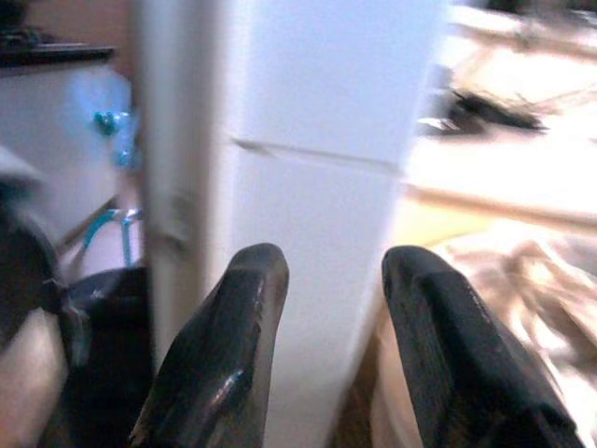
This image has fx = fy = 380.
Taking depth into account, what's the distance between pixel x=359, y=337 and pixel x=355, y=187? 168 mm
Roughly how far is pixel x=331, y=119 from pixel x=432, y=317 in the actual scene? 203 mm
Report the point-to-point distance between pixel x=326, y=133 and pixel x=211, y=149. 81 mm
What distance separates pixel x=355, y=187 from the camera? 281 mm
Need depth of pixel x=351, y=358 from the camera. 392 mm
